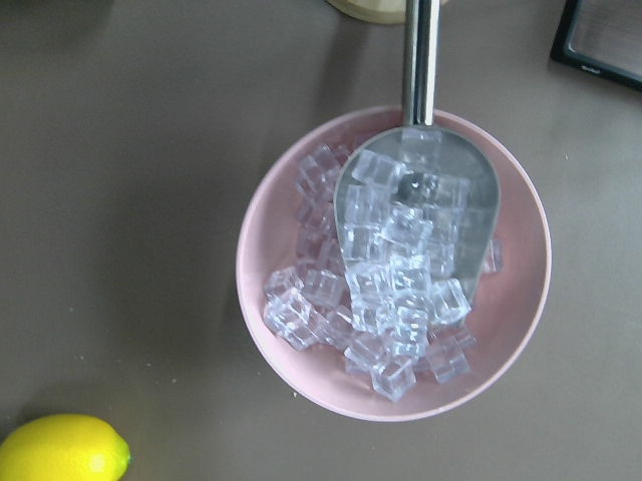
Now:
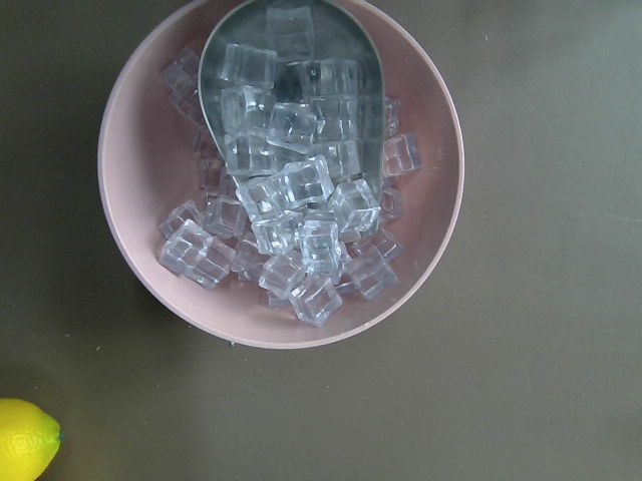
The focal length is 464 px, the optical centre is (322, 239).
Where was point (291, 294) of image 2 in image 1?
[373, 368]
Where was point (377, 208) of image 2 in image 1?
[467, 308]
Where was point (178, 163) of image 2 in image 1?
[283, 230]
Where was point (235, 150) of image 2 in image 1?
[351, 238]
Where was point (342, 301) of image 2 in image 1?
[415, 379]
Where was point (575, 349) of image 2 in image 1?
[602, 448]
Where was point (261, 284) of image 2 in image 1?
[347, 353]
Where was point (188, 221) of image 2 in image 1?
[294, 290]
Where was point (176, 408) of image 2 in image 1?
[232, 446]
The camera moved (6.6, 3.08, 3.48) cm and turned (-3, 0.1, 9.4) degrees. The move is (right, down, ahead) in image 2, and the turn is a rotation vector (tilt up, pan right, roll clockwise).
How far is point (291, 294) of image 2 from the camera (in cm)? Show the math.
Same point in image 1: (373, 368)
Lens distortion: small
Without the rotation = (373, 368) rotated by (3, -0.1, -9.4) degrees = (390, 332)
Shift in x = 390 - 291 = 99 px
Pixels from centre = 390 - 322 = 68 px
Depth = (focal length · move right - pixels from centre · move ahead) / shift = (464 · 6.6 - 68 · 3.48) / 99 = (3062.4 - 236.64) / 99 = 2825.76 / 99 = 28.5 cm
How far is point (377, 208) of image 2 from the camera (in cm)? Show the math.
Same point in image 1: (467, 308)
Lens distortion: small
Without the rotation = (467, 308) rotated by (3, -0.1, -9.4) degrees = (473, 259)
Shift in x = 473 - 377 = 96 px
Pixels from centre = 473 - 322 = 151 px
Depth = (focal length · move right - pixels from centre · move ahead) / shift = (464 · 6.6 - 151 · 3.48) / 96 = (3062.4 - 525.48) / 96 = 2536.92 / 96 = 26.4 cm
